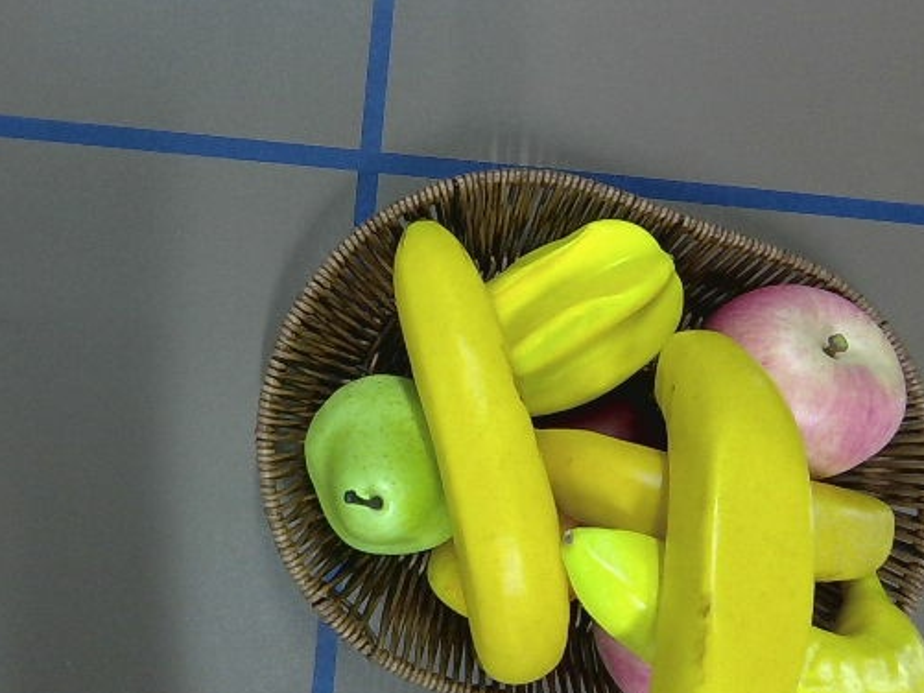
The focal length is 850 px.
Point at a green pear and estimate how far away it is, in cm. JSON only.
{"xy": [379, 463], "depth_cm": 31.3}
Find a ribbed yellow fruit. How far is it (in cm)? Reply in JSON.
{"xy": [587, 308], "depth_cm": 33.3}
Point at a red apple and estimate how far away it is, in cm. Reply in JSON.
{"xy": [830, 380], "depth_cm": 33.2}
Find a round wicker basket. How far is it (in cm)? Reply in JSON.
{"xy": [314, 373], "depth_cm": 37.9}
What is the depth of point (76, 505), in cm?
39.4
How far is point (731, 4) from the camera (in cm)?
42.3
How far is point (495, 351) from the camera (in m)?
0.32
